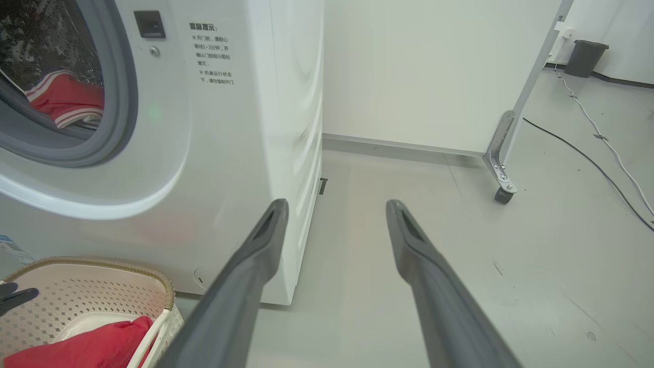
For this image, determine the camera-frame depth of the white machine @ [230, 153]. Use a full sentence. The estimated depth of the white machine @ [230, 153] from the camera is 0.260 metres.
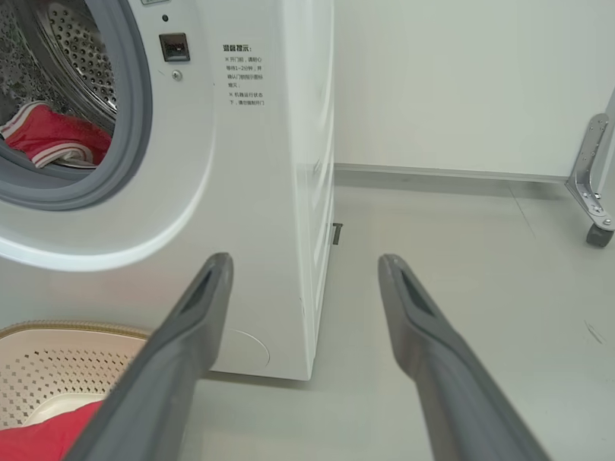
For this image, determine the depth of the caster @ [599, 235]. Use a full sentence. The estimated depth of the caster @ [599, 235] from the camera is 0.785 metres.
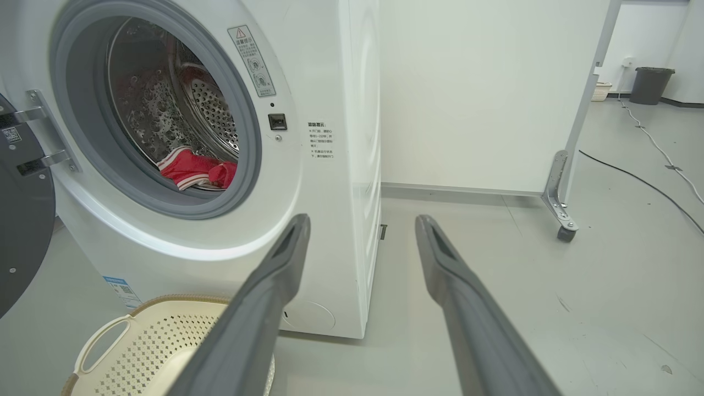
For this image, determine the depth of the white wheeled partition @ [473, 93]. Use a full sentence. The estimated depth of the white wheeled partition @ [473, 93] from the camera is 0.766 metres.
